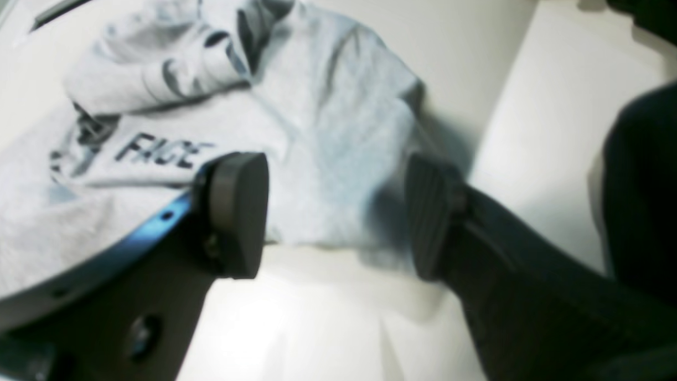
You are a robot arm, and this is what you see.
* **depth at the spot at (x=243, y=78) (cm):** 27.1
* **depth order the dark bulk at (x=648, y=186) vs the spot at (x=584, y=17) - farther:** spot at (x=584, y=17)
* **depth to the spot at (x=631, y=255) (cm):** 16.1
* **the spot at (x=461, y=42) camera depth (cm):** 24.6
